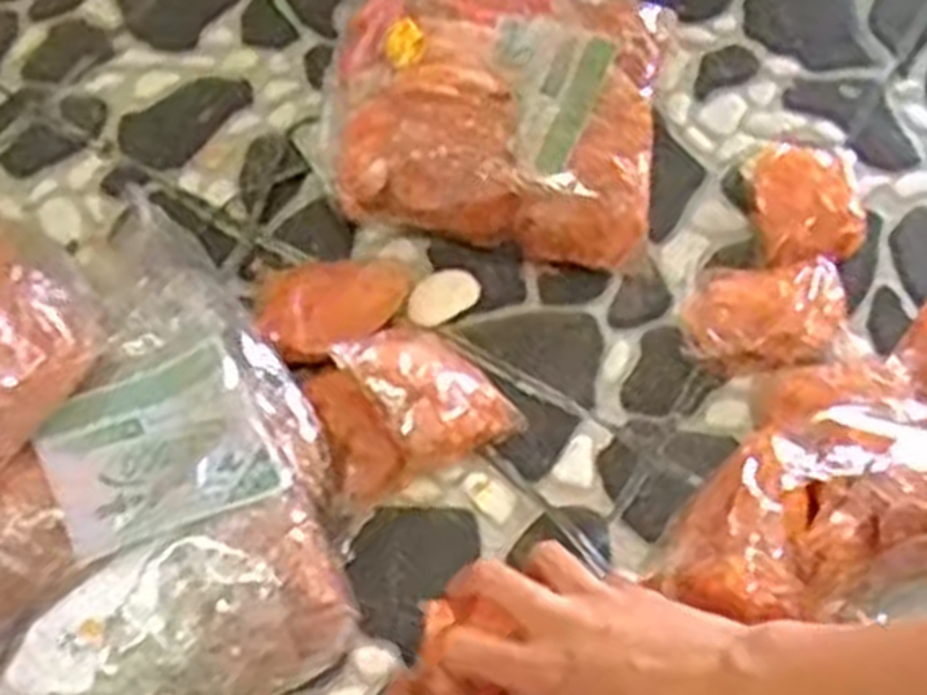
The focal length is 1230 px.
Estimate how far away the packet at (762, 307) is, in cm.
60.9
